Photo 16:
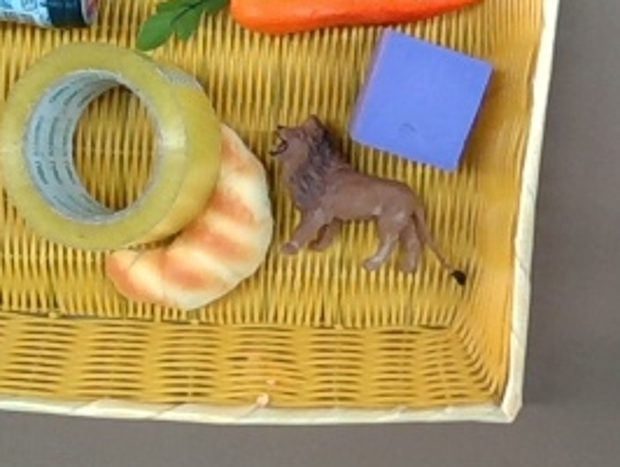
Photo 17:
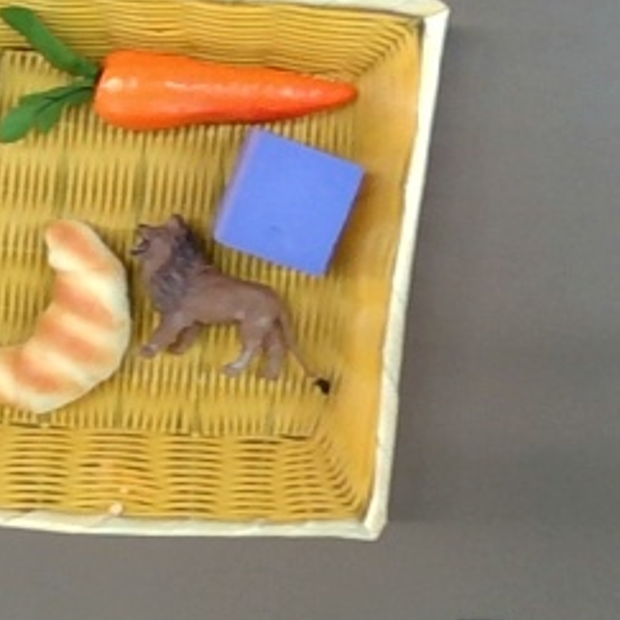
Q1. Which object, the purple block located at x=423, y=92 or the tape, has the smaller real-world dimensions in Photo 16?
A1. The purple block.

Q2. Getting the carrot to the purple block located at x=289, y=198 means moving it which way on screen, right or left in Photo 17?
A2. Right.

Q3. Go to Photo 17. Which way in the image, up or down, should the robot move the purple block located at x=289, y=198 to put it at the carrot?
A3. Up.

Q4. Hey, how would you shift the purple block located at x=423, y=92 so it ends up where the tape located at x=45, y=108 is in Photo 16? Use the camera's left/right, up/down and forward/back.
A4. Left: 0.21 m; down: 0.01 m; forward: 0.01 m.

